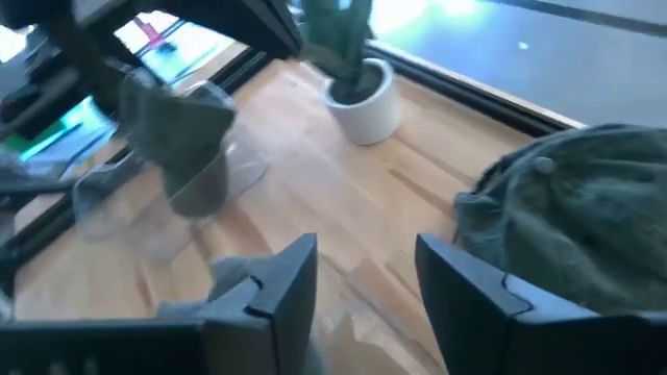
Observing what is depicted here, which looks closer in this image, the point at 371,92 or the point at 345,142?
the point at 371,92

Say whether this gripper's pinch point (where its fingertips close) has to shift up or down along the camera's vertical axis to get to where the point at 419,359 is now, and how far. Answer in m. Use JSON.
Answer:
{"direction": "down", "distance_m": 0.143}

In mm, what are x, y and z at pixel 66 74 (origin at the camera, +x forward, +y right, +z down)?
(942, -775, -321)

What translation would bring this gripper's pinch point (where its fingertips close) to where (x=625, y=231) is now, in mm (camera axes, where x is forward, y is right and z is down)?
(133, 197, 13)

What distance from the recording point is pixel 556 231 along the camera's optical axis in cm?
27.1

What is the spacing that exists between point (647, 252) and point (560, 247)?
0.051 m

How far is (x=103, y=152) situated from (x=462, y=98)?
2.490 feet

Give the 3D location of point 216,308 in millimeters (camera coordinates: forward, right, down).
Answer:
(60, -22, 22)

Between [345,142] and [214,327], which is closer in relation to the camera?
[214,327]

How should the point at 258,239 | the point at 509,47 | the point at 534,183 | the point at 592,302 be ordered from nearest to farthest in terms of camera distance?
1. the point at 592,302
2. the point at 534,183
3. the point at 258,239
4. the point at 509,47

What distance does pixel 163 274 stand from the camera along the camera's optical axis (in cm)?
49.0

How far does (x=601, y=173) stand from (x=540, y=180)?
44 millimetres

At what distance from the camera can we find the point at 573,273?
0.813ft

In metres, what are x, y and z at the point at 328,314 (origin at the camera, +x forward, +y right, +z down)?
(0.370, -0.012, 0.139)

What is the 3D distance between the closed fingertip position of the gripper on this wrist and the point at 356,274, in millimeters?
285

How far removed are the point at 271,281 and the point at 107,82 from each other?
0.605 metres

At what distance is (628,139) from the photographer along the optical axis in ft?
0.862

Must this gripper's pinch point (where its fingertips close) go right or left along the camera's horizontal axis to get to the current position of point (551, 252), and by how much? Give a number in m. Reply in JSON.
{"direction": "right", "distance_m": 0.153}

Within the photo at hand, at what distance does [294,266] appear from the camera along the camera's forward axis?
7.8 centimetres

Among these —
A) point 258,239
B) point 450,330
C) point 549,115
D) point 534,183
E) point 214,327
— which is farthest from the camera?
point 258,239

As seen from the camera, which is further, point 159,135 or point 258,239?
point 258,239

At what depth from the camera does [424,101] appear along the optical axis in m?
0.490

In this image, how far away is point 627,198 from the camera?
0.246 meters

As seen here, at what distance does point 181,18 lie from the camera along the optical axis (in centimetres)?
18.0

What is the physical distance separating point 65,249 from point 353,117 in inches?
23.18

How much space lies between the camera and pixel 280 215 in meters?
0.471

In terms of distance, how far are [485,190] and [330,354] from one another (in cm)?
23.8
